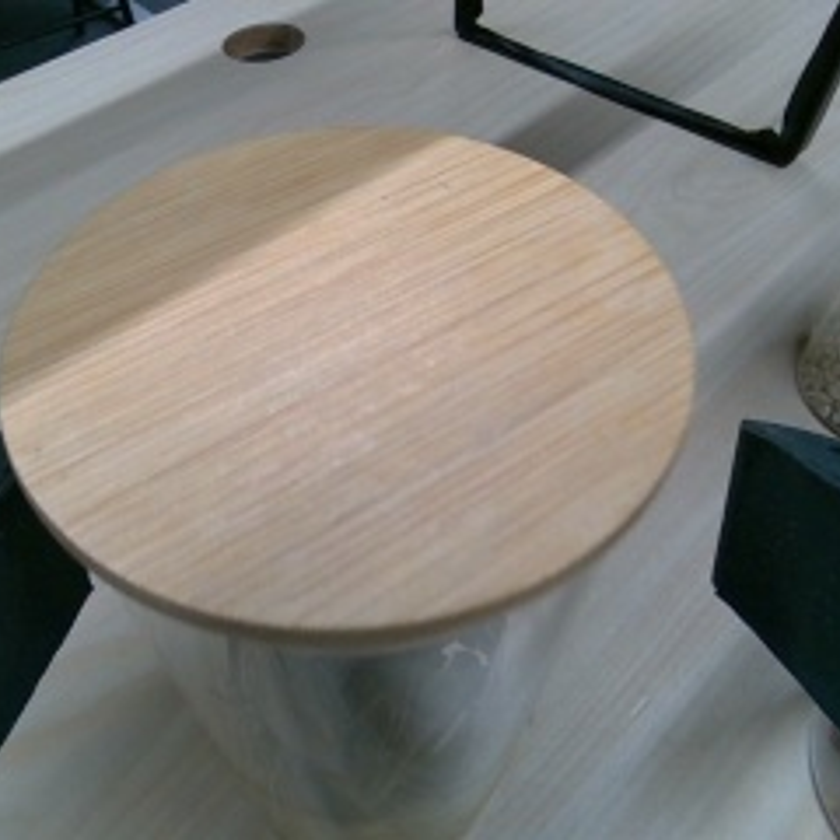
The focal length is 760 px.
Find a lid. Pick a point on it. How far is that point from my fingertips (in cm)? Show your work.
Where the fingertips would meet: pixel (401, 470), depth ≈ 11.4 cm
Lid: pixel (348, 355), depth ≈ 7.1 cm
Forward = object depth − fingertip depth = 7.1 − 11.4 = -4.3 cm
Right of the fingertips ≈ -0.8 cm
Down from the fingertips ≈ -1.4 cm
Straight-line distance = √(forward² + right² + down²) = √((-4.3)² + (-0.8)² + (-1.4)²) = 4.6 cm
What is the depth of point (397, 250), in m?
0.080
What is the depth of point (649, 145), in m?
0.357
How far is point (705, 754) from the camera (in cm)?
19.2
